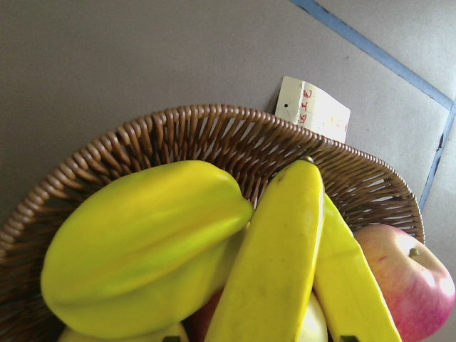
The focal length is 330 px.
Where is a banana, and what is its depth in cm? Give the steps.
Position in the image: (261, 306)
Opposite edges: (241, 246), (313, 270)
Size in the image = √((313 − 241)² + (270 − 246)²) = 76 px
Real size ≈ 3.4 cm
Distance = focal length × real size / size in the image = 330 × 3.4 / 76 = 14.8 cm
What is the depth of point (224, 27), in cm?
20.4
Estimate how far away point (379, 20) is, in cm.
26.2
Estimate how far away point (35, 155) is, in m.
0.169
